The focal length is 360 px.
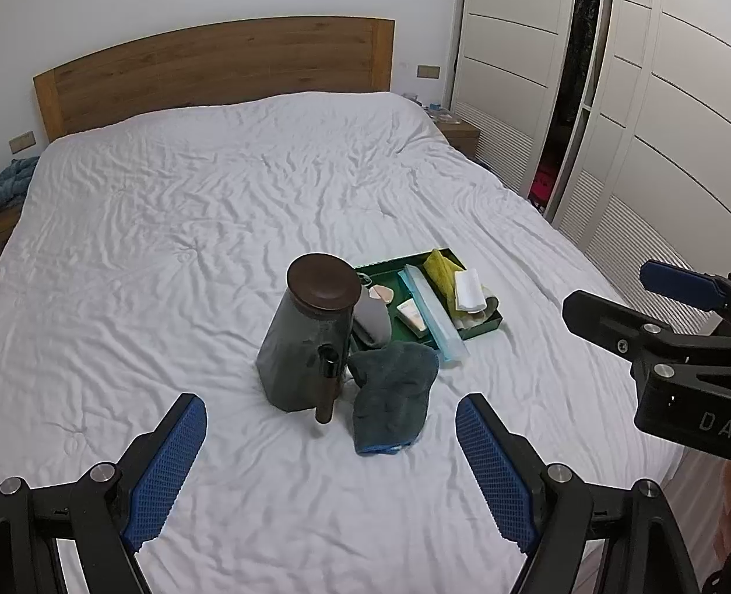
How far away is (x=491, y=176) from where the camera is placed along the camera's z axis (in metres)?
1.121

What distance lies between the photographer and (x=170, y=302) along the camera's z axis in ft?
2.053

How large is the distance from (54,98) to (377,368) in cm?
178.7

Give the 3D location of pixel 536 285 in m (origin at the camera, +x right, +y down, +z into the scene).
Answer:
(0.393, -0.027, 0.769)

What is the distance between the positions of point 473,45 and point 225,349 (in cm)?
209.0

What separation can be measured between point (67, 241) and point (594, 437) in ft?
4.251

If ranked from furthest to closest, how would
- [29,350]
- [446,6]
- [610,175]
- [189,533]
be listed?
[446,6]
[610,175]
[29,350]
[189,533]

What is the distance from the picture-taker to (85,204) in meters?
0.857

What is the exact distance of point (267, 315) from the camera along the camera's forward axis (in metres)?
0.630

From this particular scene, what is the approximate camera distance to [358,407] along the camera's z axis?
0.498 metres

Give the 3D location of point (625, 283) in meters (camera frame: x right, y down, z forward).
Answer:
(1.251, -0.071, 1.408)

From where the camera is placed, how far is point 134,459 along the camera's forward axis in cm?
7.4

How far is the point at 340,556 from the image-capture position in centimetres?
38.4

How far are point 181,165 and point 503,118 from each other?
65.07 inches

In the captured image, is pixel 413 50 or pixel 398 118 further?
pixel 413 50

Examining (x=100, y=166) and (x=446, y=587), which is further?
(x=100, y=166)

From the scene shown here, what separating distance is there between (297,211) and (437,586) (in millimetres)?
834

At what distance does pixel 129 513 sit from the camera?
2.33 inches

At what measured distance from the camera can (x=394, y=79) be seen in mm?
1814

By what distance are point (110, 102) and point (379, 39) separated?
1.355 meters

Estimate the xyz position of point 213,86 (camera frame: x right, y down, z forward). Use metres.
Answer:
(-0.677, -0.987, 1.372)

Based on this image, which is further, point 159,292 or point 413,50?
point 413,50

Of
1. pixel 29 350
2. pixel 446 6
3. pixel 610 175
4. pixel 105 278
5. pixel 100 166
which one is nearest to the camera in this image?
pixel 29 350
